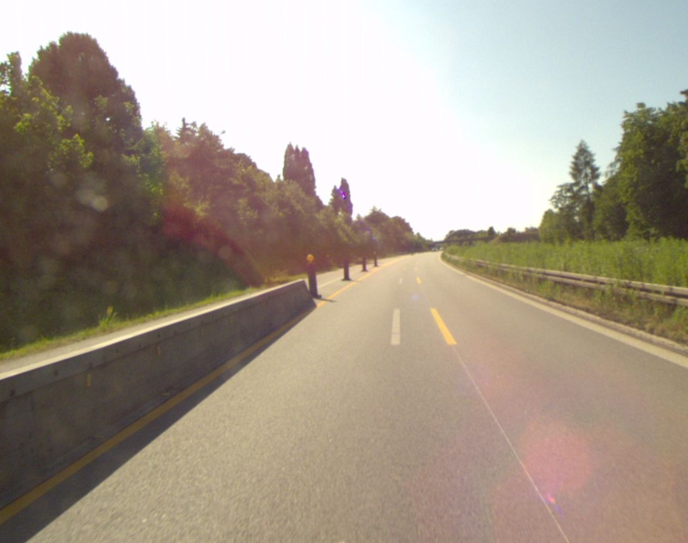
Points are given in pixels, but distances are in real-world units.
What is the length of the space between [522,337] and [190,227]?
83.8ft

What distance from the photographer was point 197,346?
756cm

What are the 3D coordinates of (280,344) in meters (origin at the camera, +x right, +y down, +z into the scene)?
(-1.10, 1.35, 11.01)

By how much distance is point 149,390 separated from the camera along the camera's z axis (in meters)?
6.32

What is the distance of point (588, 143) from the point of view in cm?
6657

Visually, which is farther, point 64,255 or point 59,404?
point 64,255

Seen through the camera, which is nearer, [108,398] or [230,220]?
[108,398]

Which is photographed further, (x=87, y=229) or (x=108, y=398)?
(x=87, y=229)

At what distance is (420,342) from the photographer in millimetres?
10449

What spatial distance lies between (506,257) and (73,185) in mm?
17874

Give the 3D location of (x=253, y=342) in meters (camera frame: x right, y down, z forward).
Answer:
(-1.59, 1.30, 10.97)

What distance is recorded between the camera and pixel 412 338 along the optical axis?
35.8 feet

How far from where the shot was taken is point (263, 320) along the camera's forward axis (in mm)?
12109

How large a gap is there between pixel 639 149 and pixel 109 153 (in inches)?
1433

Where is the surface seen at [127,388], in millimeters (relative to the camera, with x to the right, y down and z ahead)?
(-2047, 1121, 5887)

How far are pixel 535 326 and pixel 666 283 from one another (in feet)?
9.13

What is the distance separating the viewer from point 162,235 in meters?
30.8

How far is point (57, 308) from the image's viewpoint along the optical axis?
60.0ft

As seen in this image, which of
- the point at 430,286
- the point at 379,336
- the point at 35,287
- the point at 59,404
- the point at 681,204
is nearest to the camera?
the point at 59,404

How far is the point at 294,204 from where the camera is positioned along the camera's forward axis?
59.1 metres

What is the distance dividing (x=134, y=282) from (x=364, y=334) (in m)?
14.8

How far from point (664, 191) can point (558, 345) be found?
38.2 m

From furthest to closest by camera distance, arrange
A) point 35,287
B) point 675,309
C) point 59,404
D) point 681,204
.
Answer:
point 681,204 → point 35,287 → point 675,309 → point 59,404
